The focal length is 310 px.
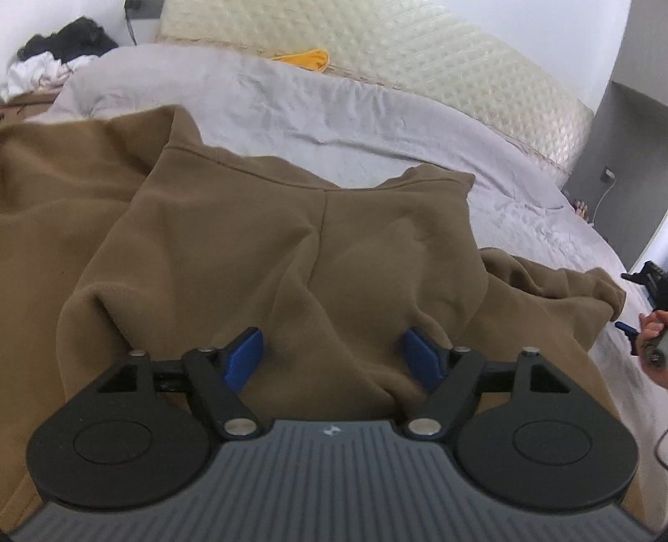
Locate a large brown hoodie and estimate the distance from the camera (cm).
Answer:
(291, 234), 20.5 cm

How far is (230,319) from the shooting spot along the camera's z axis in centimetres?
16.9

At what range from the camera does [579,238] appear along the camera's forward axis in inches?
31.31

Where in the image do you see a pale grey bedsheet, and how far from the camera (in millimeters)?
(334, 109), 660 millimeters

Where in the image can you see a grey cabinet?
[626, 138]

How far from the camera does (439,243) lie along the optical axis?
0.207 meters

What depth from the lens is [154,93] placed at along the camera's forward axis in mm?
527

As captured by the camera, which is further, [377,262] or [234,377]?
[377,262]

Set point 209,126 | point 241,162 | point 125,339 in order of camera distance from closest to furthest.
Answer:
point 125,339, point 241,162, point 209,126

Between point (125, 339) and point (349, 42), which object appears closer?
point (125, 339)

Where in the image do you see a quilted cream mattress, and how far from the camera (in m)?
[438,61], 0.932 m

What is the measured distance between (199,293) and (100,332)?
6.4 cm

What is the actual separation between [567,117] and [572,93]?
133 mm

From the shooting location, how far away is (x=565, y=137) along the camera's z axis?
1.143 meters

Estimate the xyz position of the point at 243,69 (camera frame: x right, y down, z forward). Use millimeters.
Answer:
(-229, -485, 657)

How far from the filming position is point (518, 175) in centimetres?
83.1

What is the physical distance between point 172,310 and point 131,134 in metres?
0.271

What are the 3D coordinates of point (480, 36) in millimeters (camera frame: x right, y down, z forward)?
(548, -866, 875)

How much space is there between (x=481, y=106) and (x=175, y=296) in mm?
1267

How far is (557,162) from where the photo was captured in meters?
1.219

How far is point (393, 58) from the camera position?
91.9cm
